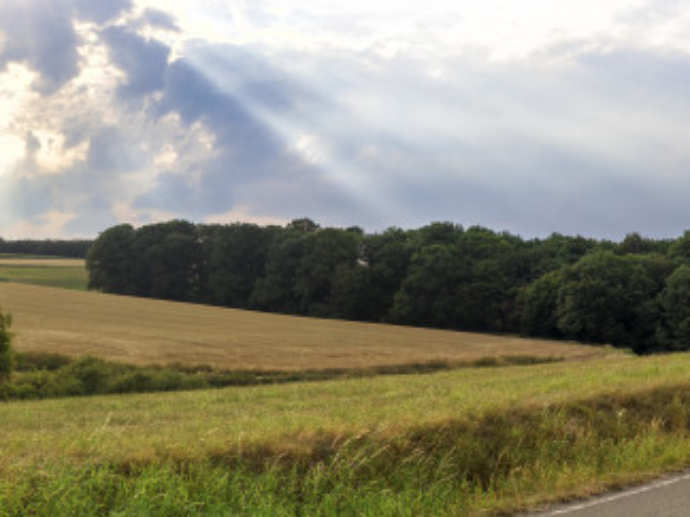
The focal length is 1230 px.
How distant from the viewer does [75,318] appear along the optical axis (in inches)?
2972

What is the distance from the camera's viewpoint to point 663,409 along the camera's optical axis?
1428 centimetres

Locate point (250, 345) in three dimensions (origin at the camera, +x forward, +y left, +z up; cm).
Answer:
(6537, 507, -464)

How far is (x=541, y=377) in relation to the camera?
23.2m

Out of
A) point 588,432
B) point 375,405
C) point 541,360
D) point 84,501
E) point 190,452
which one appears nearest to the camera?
point 84,501

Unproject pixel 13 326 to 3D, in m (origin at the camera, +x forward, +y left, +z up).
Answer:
(69.09, 18.70, -3.84)

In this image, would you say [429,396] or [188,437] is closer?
[188,437]

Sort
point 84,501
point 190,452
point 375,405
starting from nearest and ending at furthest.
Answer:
point 84,501, point 190,452, point 375,405

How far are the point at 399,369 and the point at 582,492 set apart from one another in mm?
48164

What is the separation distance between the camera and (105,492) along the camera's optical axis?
8641mm

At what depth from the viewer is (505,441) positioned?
1183 cm

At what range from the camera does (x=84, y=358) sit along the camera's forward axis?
57.4m

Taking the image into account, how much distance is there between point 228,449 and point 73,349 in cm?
5248

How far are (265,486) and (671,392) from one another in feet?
25.0

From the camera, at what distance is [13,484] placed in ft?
27.6

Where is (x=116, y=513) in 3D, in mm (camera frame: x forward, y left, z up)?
(8097, 1514, -1686)

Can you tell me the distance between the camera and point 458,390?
19050 mm

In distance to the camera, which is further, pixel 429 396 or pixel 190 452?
pixel 429 396

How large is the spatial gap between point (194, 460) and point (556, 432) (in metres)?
4.33

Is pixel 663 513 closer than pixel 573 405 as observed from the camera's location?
Yes

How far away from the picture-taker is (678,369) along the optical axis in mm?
21662

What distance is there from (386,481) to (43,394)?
39.8 metres

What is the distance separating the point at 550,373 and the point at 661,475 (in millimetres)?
16750
